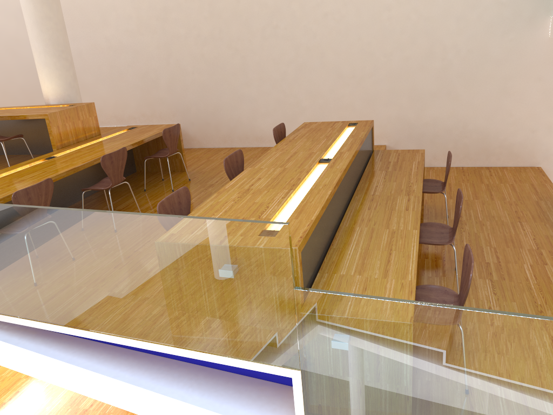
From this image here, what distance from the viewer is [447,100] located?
240 inches

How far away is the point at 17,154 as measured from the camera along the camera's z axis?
6.16 metres

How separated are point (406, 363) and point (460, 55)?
4.87 m

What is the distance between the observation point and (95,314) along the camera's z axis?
2.76 m

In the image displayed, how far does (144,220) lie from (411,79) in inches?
188

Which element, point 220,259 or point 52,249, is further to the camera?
point 52,249

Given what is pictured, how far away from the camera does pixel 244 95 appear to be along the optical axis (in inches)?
271

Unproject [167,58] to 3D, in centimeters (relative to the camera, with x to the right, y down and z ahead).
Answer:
(-160, -218, 702)

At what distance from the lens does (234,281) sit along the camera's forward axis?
2.30 m

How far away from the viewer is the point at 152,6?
6.82m

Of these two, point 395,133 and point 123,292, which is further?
point 395,133

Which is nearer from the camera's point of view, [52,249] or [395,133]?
[52,249]

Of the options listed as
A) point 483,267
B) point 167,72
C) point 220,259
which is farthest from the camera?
point 167,72

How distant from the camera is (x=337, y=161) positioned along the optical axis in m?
3.61

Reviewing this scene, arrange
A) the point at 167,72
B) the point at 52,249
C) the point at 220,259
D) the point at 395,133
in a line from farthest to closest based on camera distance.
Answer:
the point at 167,72 → the point at 395,133 → the point at 52,249 → the point at 220,259

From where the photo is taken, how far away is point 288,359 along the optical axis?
234cm

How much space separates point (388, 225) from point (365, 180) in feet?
3.33

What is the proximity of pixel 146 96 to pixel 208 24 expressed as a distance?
150 cm

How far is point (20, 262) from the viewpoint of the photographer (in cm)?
284

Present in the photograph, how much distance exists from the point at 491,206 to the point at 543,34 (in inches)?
89.1

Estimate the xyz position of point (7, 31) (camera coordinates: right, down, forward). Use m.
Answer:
(-4.31, -2.81, 7.67)

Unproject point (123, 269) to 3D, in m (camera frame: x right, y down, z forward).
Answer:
(-0.81, 0.33, 2.54)

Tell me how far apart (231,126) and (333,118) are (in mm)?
1527
